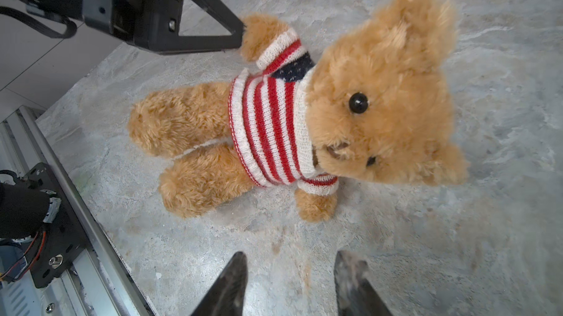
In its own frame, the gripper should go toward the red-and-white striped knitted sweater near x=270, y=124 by 1.1 centimeters to the left and 2.5 centimeters up.
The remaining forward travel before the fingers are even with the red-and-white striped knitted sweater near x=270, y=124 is 9.4 centimeters.
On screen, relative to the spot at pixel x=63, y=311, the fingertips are higher.
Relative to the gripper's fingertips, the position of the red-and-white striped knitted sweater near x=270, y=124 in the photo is higher.
